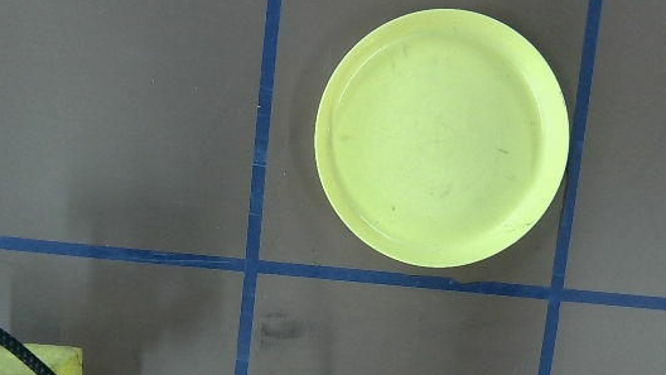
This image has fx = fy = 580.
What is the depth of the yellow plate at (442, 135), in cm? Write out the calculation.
Real span: about 18.5 cm
Edges: (441, 9), (441, 265)
Span in the image = 265 - 9 = 256 px
Depth = focal length * real span / span in the image = 580 * 18.5 / 256 = 41.9 cm
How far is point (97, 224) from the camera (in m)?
0.44
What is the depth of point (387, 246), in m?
0.44
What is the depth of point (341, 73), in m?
0.42
